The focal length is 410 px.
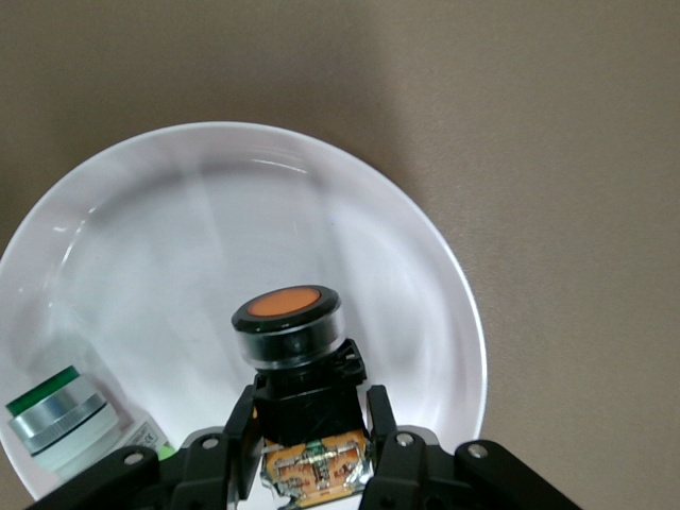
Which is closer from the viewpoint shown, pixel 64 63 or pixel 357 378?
pixel 357 378

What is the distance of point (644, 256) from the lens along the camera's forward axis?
0.157 metres

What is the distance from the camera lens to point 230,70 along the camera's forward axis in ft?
0.492

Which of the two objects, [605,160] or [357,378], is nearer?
[357,378]

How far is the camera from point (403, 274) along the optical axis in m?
0.155

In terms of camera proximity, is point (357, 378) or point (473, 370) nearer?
point (357, 378)

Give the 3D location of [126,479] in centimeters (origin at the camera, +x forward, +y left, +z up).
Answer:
(10.0, 5.3, -5.5)

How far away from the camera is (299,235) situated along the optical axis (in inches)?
6.12

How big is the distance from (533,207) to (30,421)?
0.196m

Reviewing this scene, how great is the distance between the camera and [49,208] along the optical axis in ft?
0.465

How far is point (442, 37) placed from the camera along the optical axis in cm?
14.7

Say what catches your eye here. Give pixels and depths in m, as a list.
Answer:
- orange switch [289, 324]: 0.117 m
- pink plate [425, 267]: 0.151 m

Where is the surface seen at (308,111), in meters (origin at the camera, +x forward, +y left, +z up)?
(0.152, 0.012, 0.054)

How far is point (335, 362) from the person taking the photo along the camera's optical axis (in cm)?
13.1

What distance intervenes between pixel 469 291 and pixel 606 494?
116 mm

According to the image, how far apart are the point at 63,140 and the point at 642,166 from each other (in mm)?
218

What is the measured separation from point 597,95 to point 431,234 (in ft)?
0.266

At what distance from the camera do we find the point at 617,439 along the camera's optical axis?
0.553 feet
